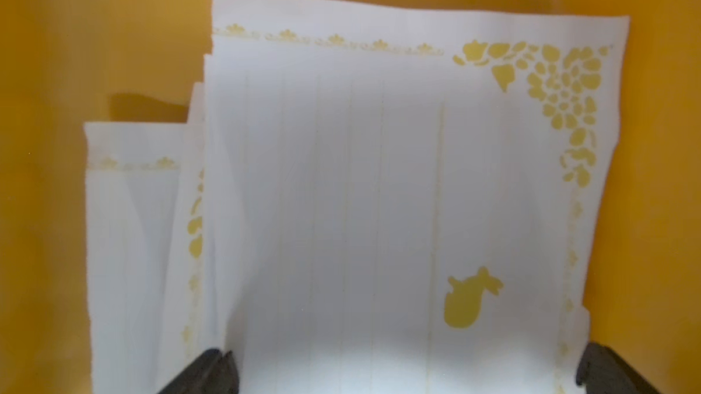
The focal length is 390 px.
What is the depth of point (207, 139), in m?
0.092
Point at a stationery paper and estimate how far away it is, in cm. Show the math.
Pixel: (412, 138)
Edges: (214, 236), (586, 265)
Size in the image = sqrt((586 - 214)**2 + (265 - 236)**2) = 373 px
True size ~ 9.3 cm
Depth = focal length * true size / size in the image = 390 * 9.3 / 373 = 9.7 cm
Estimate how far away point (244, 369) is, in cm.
9.3
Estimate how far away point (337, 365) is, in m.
0.095
